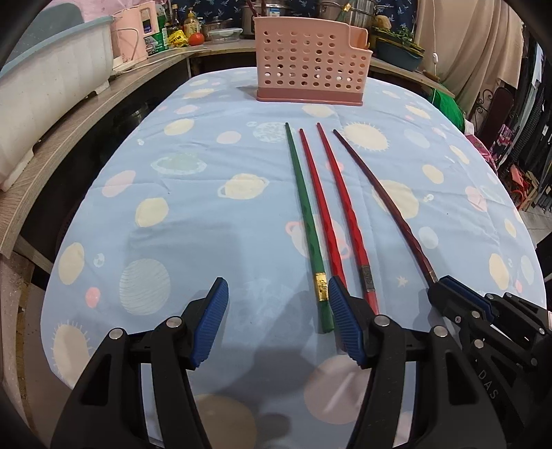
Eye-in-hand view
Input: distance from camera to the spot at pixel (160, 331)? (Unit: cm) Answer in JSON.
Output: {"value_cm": 6.7}
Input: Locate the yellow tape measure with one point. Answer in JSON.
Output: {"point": null}
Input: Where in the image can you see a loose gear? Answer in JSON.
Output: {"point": null}
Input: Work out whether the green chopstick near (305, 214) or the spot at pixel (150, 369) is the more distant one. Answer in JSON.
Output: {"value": "green chopstick near (305, 214)"}
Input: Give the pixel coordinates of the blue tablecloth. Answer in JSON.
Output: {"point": [207, 166]}
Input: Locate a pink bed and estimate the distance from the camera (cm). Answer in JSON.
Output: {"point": null, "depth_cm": null}
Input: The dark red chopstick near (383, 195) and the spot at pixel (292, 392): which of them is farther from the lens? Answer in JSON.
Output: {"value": "dark red chopstick near (383, 195)"}
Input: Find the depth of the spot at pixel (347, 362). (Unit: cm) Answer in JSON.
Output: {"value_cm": 10.7}
